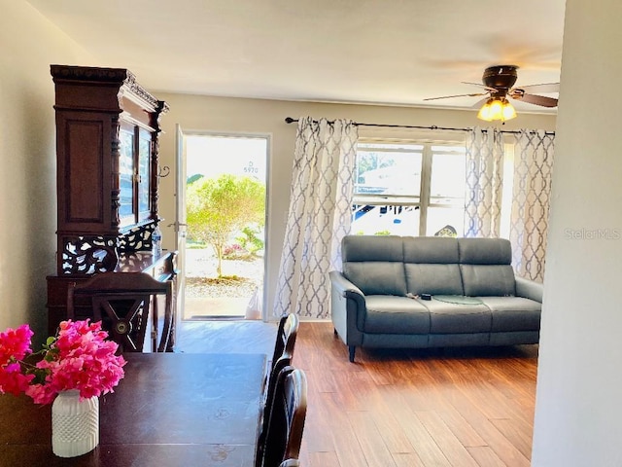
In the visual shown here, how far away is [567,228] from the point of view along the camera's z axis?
152 centimetres

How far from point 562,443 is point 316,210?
3.34 m

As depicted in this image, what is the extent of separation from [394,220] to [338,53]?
2439 millimetres

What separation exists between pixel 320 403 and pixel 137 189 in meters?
1.84

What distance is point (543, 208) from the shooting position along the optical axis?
190 inches

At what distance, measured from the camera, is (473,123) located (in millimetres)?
4840

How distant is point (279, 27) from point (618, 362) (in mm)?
2238

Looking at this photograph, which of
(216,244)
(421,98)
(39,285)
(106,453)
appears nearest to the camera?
(106,453)

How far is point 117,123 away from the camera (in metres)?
2.25

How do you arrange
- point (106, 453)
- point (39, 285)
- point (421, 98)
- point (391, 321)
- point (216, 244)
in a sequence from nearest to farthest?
point (106, 453) → point (39, 285) → point (391, 321) → point (421, 98) → point (216, 244)

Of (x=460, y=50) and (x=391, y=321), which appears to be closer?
(x=460, y=50)

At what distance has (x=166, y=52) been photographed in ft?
9.82

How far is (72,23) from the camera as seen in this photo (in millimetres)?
2529

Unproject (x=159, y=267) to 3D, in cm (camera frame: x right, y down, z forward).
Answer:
(-100, 22, 290)

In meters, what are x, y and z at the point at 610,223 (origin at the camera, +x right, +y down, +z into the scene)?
(0.89, -0.03, 1.31)

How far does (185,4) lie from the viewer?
2189 mm

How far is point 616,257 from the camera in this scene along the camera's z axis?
4.21ft

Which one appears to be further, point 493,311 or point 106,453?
point 493,311

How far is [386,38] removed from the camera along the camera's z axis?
261cm

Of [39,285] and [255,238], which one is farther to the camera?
[255,238]

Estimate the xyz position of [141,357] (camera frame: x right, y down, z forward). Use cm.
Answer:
(-71, 52, 182)

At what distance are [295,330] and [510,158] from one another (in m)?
4.17

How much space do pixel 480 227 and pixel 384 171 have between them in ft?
3.96
